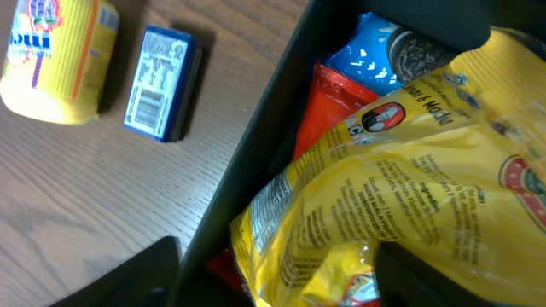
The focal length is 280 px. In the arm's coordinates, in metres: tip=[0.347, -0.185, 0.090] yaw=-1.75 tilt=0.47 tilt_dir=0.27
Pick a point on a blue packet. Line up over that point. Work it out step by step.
Blue packet: pixel (389, 55)
Going straight down, the gripper lands at: (275, 246)
Offset right in the image ≈ 0.046 m
Offset up in the image ≈ 0.081 m
Image right, in the arm's axes = (cos(yaw), sin(yaw)) = (cos(-1.75), sin(-1.75)) = (-0.178, -0.984)
Image up, in the arm's axes = (-sin(yaw), cos(yaw)) = (0.984, -0.178)
Move = offset right × image right + offset up × image up = 0.046 × (-0.178, -0.984) + 0.081 × (0.984, -0.178) = (0.072, -0.060) m
Target = tip + move = (0.347, -0.185) + (0.072, -0.060) = (0.419, -0.245) m
Distance to move = √(0.072² + (-0.060)²) = 0.094 m
Lined up before moving (within 0.02 m)? 0.094 ≥ 0.02, so no
